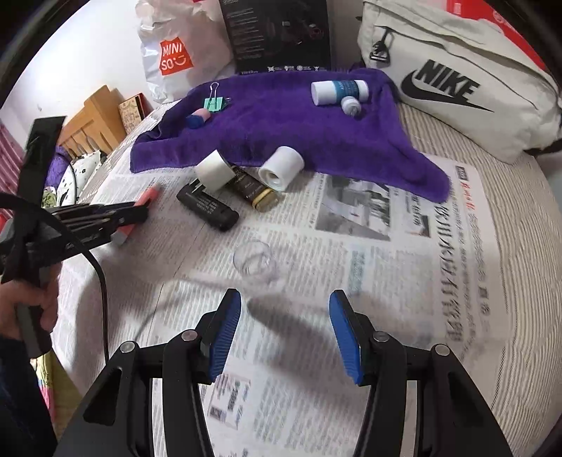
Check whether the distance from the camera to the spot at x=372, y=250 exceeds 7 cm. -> Yes.
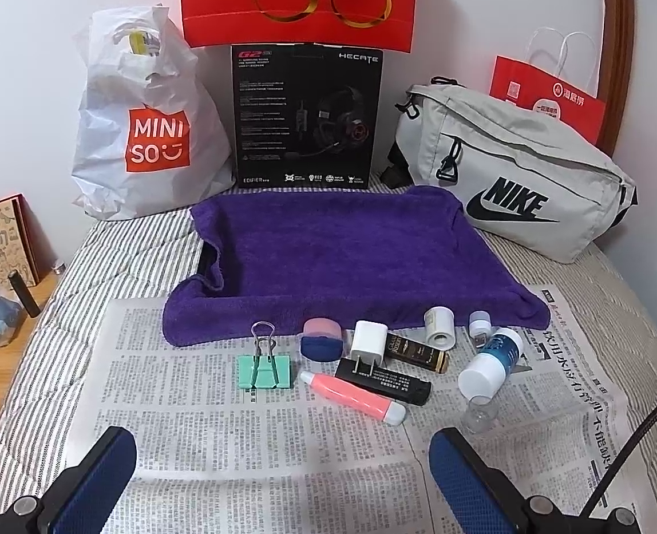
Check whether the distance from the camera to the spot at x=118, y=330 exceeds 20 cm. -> Yes.
